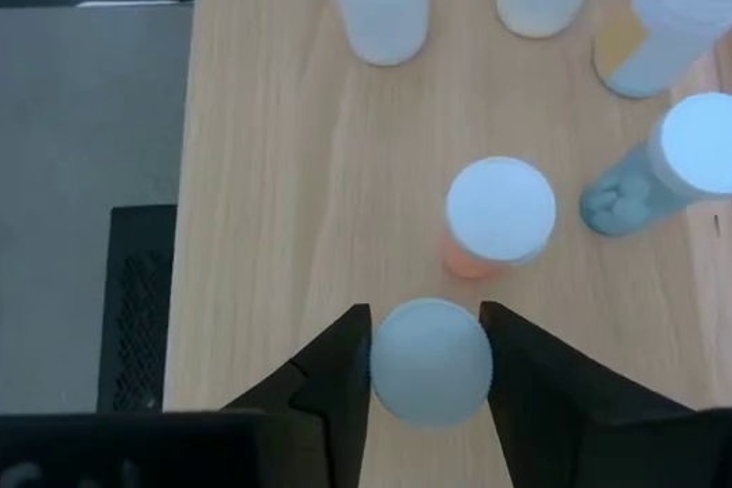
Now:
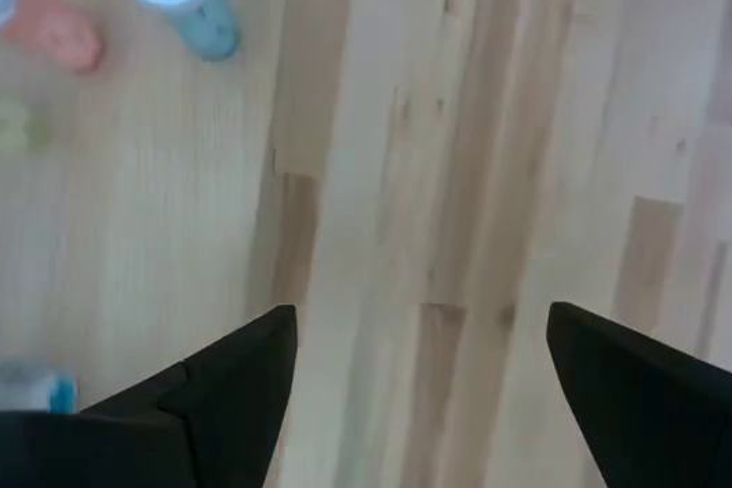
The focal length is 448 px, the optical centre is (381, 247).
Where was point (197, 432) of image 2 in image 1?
on the gripper
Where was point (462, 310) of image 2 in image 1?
out of view
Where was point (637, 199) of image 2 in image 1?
out of view
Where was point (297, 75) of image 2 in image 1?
hidden
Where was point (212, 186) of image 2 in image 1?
hidden
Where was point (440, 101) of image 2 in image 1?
[714, 219]
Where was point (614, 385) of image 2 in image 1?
on the gripper
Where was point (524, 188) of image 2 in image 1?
out of view
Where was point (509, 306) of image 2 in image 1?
out of view
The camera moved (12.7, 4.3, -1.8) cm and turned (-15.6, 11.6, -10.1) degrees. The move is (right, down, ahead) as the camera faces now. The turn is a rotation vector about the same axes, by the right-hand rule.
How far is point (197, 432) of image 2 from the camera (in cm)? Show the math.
Same point in image 1: it moves with the camera, so can't triangulate
Depth ≈ 6.0 cm
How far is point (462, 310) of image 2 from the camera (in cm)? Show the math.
Same point in image 1: out of view, so can't triangulate
Depth ≈ 37.3 cm
